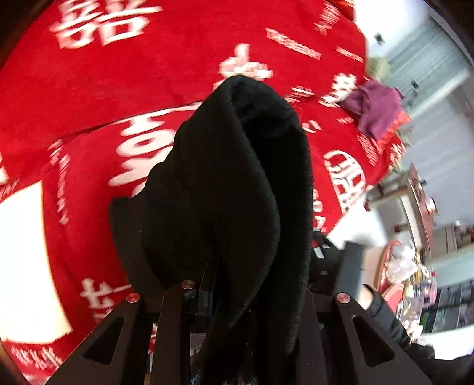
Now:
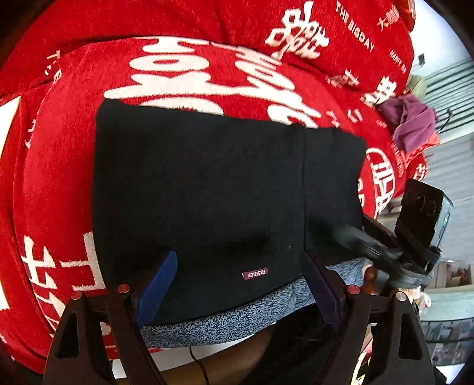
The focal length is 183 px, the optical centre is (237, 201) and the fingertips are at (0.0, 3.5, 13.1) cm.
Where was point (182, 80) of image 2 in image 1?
[161, 157]
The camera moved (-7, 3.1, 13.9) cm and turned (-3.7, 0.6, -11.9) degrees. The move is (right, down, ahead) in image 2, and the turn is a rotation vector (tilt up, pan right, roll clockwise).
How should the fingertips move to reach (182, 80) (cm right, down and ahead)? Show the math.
In image 1: (161, 157)
Lens distortion: too large to triangulate
Depth by eye ≈ 22.5 cm
Right of the camera ≈ -8.5 cm
Down from the camera ≈ -18.4 cm
From the fingertips = (right, down, depth) - fingertips = (-8.5, -18.4, 22.5) - (0.0, 3.5, 13.1) = (-8.5, -21.9, 9.4) cm
If I closed now, would that point be between the fingertips? no
